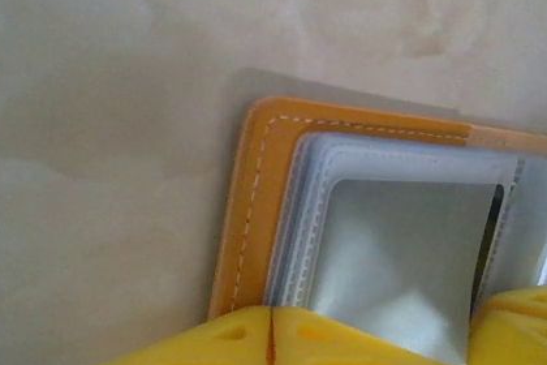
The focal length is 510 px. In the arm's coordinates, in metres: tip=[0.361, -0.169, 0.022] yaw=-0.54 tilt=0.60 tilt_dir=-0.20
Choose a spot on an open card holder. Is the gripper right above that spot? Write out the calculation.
Open card holder: pixel (254, 198)
Spot straight below the gripper: (249, 309)
Error right in the picture ~ -0.001 m
Error up in the picture ~ 0.025 m
Picture right, in the arm's axes = (cos(yaw), sin(yaw)) = (cos(-0.54), sin(-0.54)) = (0.858, -0.514)
Picture up, in the arm's axes = (-sin(yaw), cos(yaw)) = (0.514, 0.858)
Move = error right * picture right + error up * picture up = -0.001 * (0.858, -0.514) + 0.025 * (0.514, 0.858) = (0.012, 0.022) m
Target = tip + move = (0.361, -0.169) + (0.012, 0.022) = (0.373, -0.147) m
Length of the move = sqrt(0.012**2 + 0.022**2) = 0.025 m
Lined up (within 0.02 m)? 0.025 >= 0.02, so no
